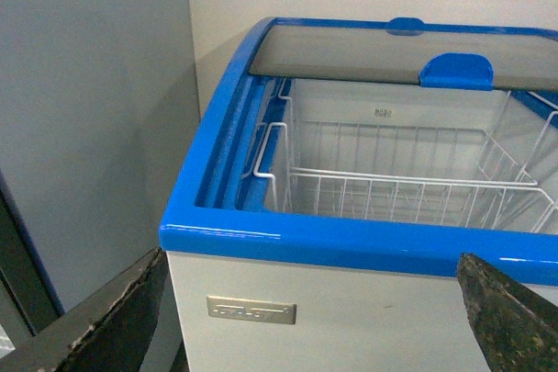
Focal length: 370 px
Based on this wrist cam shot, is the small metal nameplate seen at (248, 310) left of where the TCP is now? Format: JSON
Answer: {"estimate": true}
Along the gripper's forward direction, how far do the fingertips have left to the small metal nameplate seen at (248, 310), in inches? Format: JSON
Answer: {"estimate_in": 4.8}
